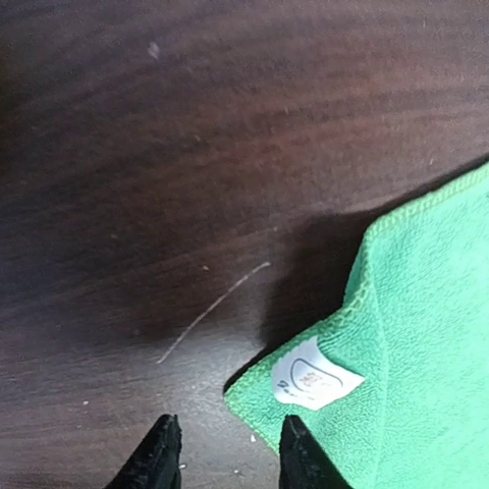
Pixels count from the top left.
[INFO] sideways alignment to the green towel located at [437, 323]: 4 in right.
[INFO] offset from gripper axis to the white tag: 1 in right and 0 in up.
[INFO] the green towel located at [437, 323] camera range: 5 in.
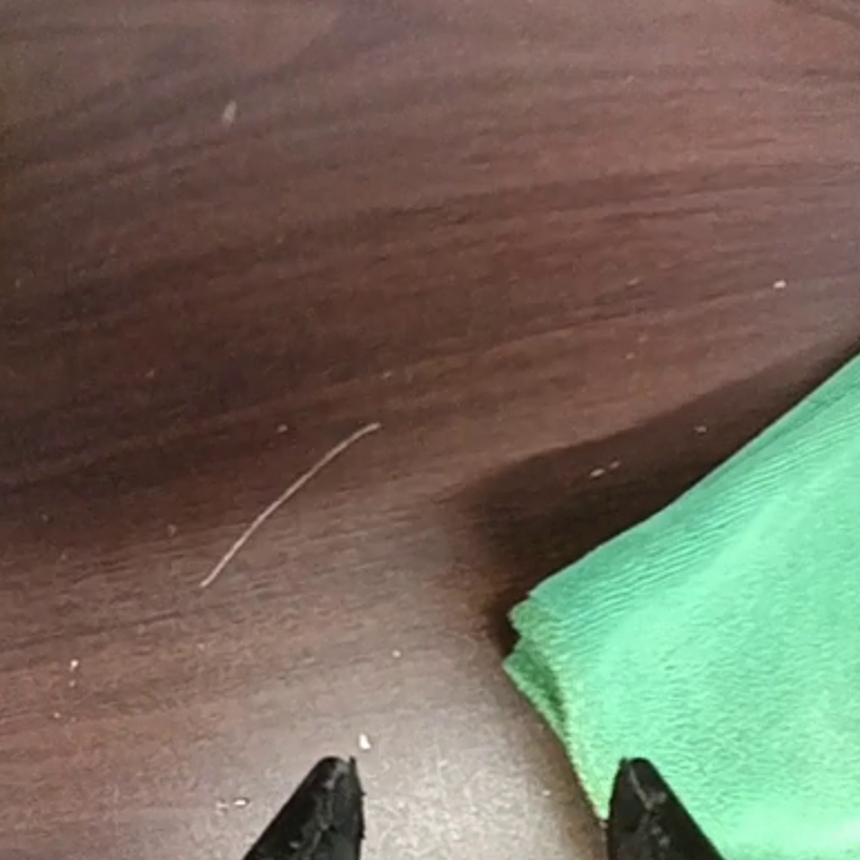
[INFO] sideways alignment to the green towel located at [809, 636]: 4 in right.
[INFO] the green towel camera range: 7 in.
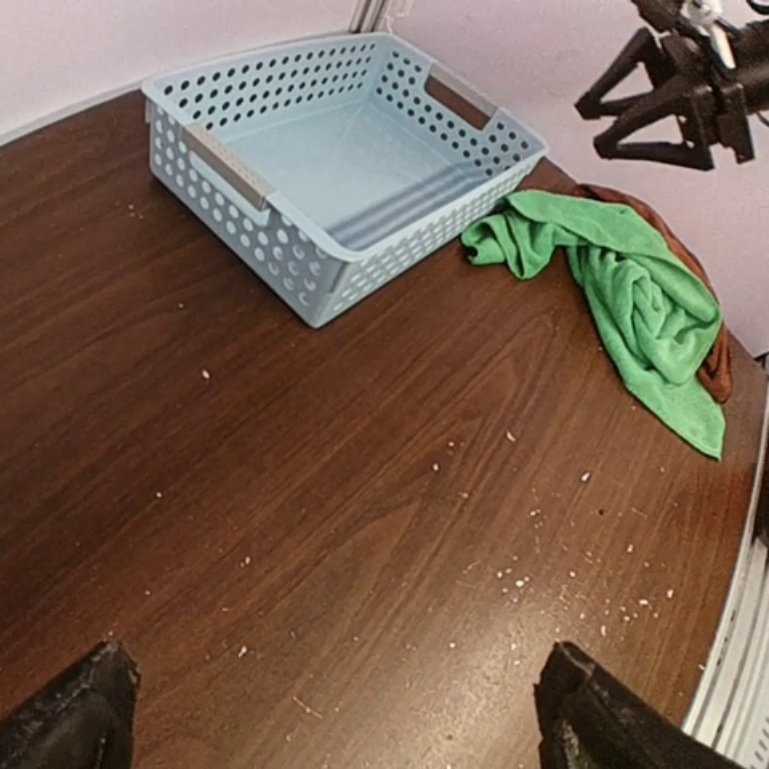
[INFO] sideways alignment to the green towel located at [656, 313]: 11 in right.
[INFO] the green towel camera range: 16 in.
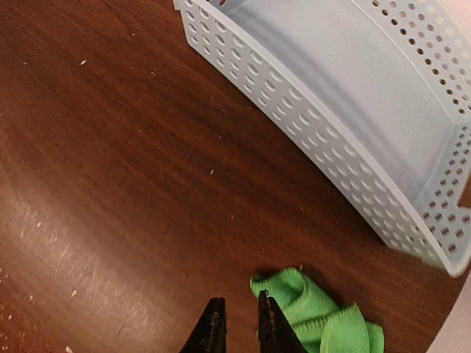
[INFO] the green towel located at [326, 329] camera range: 6 in.
